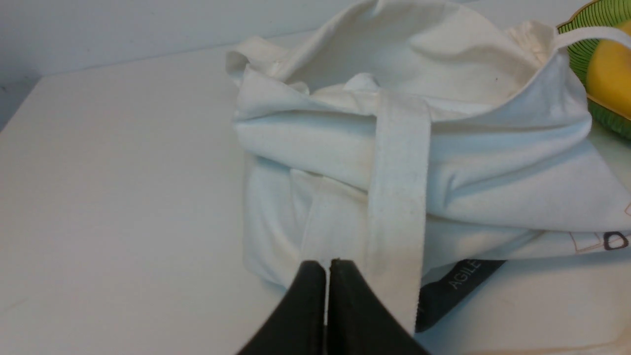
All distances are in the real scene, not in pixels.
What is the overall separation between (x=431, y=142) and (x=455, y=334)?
11.3cm

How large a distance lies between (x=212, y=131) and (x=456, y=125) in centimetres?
27.2

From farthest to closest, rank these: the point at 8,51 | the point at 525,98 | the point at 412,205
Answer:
the point at 8,51 > the point at 525,98 > the point at 412,205

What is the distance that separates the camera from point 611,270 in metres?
0.264

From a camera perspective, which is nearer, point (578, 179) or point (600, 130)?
point (578, 179)

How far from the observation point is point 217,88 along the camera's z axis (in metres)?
0.481

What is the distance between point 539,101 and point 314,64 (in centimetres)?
15.3

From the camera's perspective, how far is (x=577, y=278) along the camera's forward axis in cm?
26.4

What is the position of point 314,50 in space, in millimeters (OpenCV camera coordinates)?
(-2, -89, 298)

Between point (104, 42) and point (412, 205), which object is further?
point (104, 42)

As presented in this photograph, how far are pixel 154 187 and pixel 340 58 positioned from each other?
0.186 metres

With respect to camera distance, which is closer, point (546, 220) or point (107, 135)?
point (546, 220)

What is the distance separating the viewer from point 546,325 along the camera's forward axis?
24.5cm

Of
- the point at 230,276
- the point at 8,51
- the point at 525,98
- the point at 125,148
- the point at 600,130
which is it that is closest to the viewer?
the point at 525,98

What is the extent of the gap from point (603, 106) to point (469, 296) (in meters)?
0.172

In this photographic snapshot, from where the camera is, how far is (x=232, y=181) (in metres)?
0.367

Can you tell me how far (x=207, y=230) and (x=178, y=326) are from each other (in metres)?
0.077

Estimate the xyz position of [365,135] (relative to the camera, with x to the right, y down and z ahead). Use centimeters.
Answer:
(2.2, -2.2, 20.7)

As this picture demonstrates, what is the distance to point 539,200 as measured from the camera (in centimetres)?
22.6

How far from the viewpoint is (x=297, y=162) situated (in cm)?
22.7

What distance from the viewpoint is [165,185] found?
37.5cm

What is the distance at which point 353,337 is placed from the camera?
79 mm

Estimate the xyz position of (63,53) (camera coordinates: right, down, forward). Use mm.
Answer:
(-312, -158, 548)
